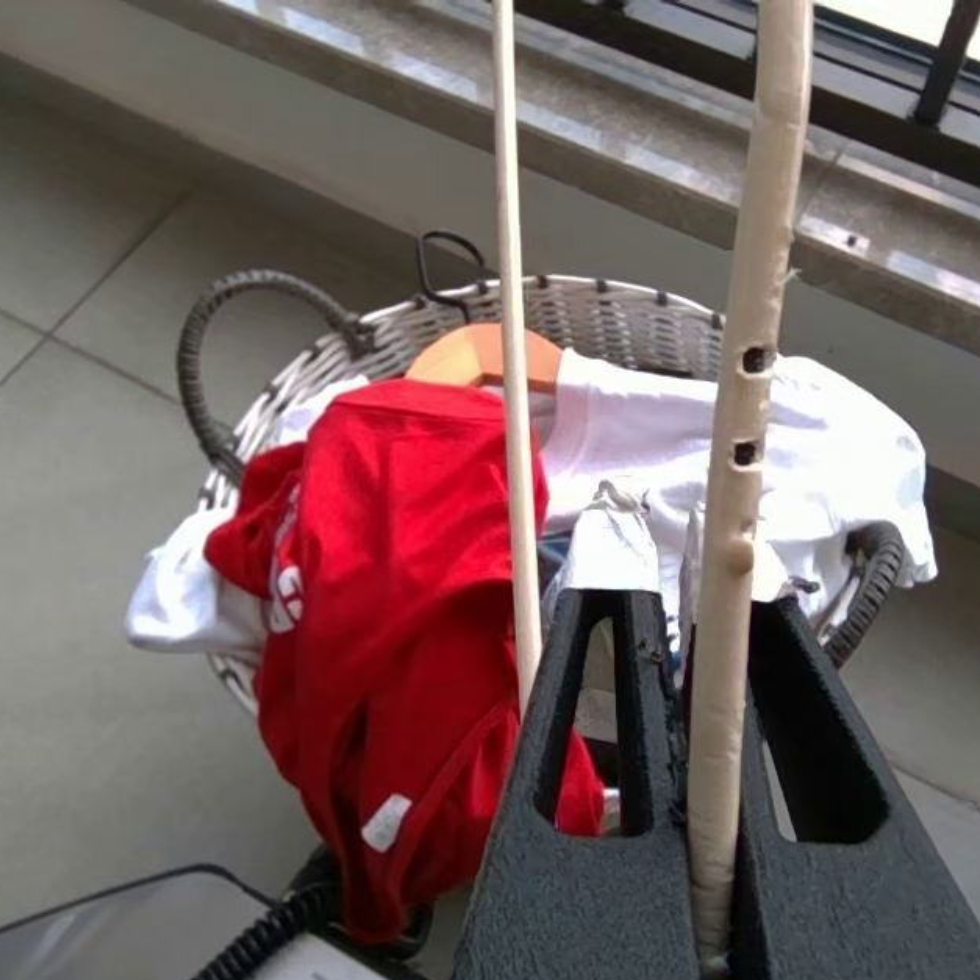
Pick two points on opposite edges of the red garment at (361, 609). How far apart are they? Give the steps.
Actual span ~ 29.3 cm
Edges: (348, 393), (381, 940)
Apparent span = sqrt((381 - 348)**2 + (940 - 393)**2) = 548 px
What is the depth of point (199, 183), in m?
1.137
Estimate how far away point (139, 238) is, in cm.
110.7
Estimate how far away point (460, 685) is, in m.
0.476
